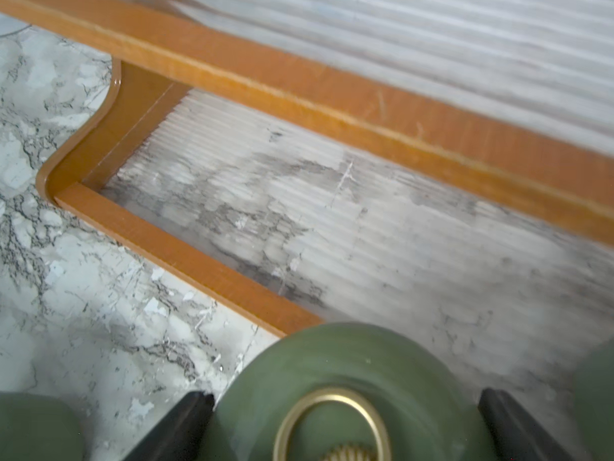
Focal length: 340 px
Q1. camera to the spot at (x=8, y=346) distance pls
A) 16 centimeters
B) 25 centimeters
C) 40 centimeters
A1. B

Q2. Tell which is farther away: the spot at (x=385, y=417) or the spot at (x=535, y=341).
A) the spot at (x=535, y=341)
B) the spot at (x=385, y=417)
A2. A

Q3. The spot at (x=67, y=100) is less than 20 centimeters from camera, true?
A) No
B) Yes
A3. A

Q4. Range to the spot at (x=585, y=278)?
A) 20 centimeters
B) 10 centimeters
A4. A

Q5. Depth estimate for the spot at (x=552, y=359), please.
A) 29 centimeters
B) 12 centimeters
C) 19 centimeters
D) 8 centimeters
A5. C

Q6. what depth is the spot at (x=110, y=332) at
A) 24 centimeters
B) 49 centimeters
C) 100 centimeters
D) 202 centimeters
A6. A

